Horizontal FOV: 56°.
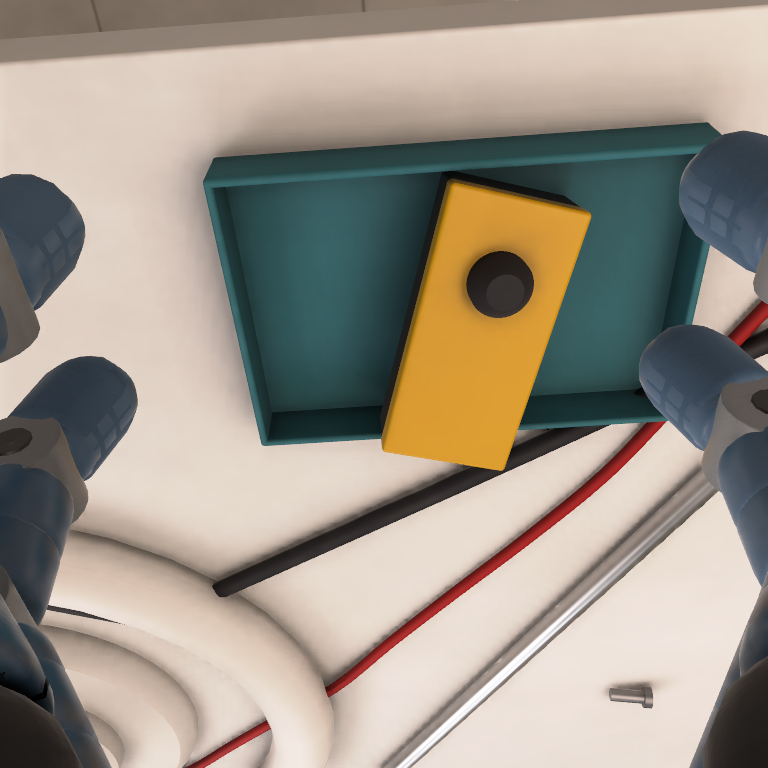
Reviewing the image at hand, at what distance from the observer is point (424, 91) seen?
310 millimetres

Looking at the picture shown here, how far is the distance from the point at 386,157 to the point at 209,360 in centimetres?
15.1

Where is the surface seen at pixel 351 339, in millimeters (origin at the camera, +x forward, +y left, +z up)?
(382, 17, 23)

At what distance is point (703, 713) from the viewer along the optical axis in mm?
627

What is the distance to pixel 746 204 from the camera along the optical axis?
0.353 ft

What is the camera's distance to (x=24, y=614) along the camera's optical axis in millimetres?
101

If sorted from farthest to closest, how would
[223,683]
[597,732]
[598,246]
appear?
1. [597,732]
2. [223,683]
3. [598,246]

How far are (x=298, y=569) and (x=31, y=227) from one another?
417mm

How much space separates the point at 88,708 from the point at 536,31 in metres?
0.551

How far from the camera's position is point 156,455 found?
43.3cm

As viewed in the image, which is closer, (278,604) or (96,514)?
(96,514)

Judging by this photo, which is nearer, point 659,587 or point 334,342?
point 334,342

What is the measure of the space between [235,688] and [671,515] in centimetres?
36.6

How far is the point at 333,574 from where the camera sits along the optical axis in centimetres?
50.4

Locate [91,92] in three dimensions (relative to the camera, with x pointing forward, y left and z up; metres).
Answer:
(0.308, 0.123, 0.123)

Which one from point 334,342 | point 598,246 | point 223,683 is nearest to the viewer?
point 598,246

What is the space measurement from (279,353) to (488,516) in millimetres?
181

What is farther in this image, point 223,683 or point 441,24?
point 223,683

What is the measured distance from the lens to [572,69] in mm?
306

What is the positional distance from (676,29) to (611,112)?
3.9 centimetres

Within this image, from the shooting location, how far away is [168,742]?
0.591 metres

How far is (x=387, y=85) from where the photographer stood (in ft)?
1.012

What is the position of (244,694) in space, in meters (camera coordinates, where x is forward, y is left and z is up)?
(0.594, 0.114, -0.253)
